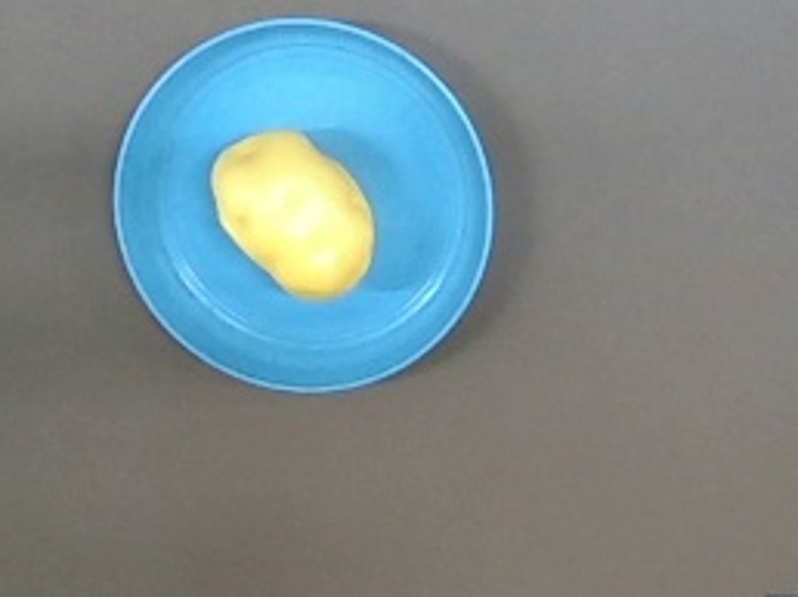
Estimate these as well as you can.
(1) Along a one-metre shelf, which could you line up fewer of, end to end: the flat light-blue plate near (x=422, y=258) or the potato?
Solution: The flat light-blue plate.
(2) Would a sleeve tailored to the potato be too loose on the flat light-blue plate near (x=422, y=258)?
Solution: No.
